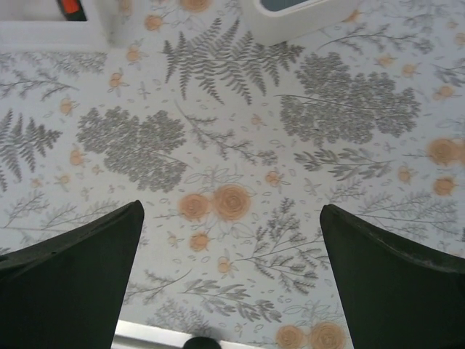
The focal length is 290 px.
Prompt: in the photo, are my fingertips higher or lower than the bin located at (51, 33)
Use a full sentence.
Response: In the photo, the fingertips appear lower than the bin located at (51, 33).

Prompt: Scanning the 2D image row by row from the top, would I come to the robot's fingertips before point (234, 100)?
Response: No.

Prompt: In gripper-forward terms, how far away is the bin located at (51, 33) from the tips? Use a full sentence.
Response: The along-axis distance from the fingertips to the bin located at (51, 33) works out to 20.6 cm.

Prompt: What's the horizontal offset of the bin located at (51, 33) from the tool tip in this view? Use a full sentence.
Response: Measured sideways from the fingers, the position of the bin located at (51, 33) is 18.2 cm left.

